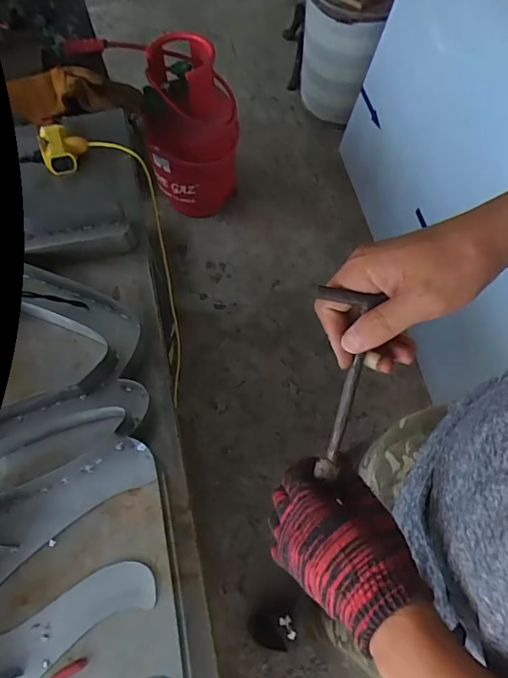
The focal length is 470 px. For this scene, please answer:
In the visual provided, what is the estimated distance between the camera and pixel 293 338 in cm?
161.5

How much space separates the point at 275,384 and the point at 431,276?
1228mm

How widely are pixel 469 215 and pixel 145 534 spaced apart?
545mm

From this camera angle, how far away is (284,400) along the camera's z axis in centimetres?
148.2

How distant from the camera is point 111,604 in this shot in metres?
0.592

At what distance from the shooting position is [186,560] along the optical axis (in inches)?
24.36

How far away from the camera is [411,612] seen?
320 mm

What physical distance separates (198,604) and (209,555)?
0.731 meters

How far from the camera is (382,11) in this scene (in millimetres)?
1592

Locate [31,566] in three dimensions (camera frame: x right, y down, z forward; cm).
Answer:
(-28.8, 29.5, 61.2)

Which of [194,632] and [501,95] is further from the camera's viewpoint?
[501,95]

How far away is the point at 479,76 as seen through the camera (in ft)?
5.120

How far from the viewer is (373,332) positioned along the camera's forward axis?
0.320 metres

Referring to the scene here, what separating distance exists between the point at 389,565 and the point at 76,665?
1.455 feet

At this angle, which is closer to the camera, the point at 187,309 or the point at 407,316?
the point at 407,316

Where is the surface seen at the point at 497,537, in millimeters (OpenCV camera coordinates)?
(154, 126, 298)

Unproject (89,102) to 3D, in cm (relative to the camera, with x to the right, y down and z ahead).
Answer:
(-42.3, -61.1, 121.6)

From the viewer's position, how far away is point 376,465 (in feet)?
2.065

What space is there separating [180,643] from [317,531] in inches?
12.85

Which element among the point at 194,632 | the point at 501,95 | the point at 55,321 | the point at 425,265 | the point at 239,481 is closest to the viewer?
the point at 425,265

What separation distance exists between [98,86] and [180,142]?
27.0 centimetres

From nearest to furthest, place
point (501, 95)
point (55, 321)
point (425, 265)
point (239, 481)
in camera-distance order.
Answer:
point (425, 265)
point (55, 321)
point (239, 481)
point (501, 95)
